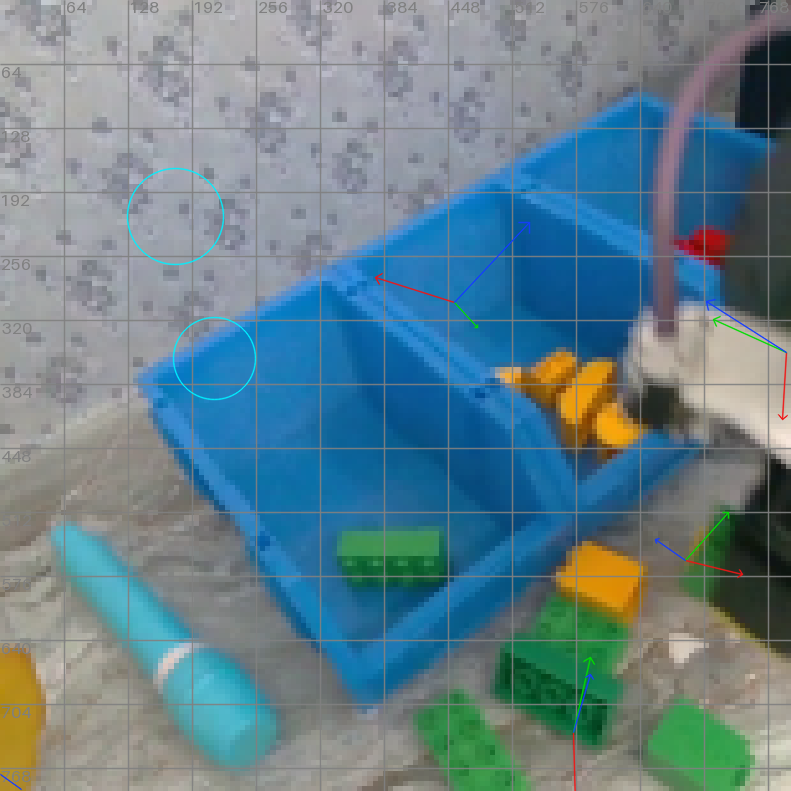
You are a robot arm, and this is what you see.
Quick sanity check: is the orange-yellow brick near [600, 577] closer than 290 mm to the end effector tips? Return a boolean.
False
